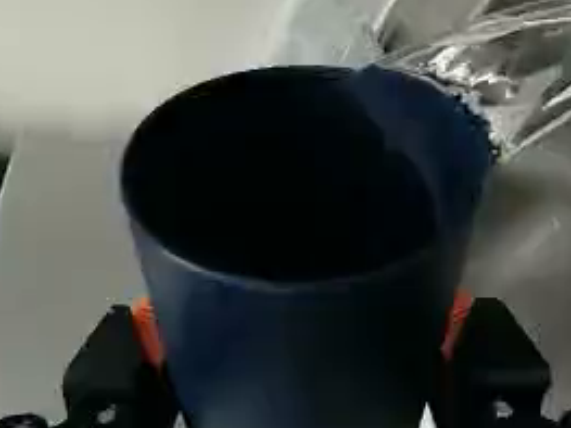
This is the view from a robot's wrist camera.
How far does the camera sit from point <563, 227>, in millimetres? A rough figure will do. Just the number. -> 404
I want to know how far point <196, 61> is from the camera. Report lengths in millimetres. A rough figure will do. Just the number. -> 571
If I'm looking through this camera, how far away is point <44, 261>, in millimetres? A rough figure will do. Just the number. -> 476
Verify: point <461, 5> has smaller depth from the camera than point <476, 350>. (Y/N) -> N
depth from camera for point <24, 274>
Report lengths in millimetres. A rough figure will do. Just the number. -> 464
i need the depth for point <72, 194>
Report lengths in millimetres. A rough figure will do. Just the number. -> 523
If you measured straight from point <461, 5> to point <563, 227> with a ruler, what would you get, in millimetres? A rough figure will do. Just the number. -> 191
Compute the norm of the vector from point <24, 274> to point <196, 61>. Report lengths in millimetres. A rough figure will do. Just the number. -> 280
